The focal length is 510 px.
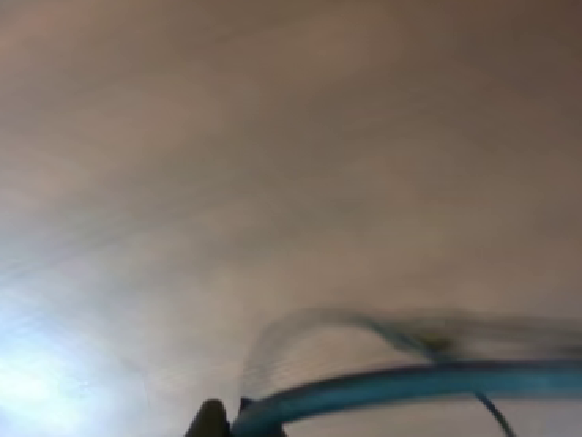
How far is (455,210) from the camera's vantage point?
359mm

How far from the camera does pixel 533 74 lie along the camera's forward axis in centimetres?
37.0

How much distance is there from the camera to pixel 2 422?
370 millimetres

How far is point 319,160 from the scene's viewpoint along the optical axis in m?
0.38

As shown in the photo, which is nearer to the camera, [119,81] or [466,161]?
[466,161]

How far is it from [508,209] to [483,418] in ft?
0.45

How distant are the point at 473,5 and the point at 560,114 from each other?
0.10m

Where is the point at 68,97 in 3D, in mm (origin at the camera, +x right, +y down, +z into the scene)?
(-187, -102, 416)

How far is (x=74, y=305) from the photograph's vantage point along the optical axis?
1.250 ft

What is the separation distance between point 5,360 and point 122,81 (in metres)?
0.24

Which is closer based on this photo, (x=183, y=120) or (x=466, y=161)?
(x=466, y=161)

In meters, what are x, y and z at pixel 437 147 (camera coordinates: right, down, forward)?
(0.100, -0.049, 0.368)

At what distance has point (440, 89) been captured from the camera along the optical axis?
376 mm

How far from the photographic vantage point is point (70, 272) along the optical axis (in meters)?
0.39

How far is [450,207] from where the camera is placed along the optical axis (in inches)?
14.15

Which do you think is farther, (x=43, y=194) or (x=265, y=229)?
(x=43, y=194)

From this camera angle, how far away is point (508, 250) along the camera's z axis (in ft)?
1.15

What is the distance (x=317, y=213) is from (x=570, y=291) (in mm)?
168

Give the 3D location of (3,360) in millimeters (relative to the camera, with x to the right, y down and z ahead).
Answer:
(-227, 112, 380)

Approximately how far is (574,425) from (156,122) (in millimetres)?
354

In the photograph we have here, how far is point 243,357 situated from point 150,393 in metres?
0.07
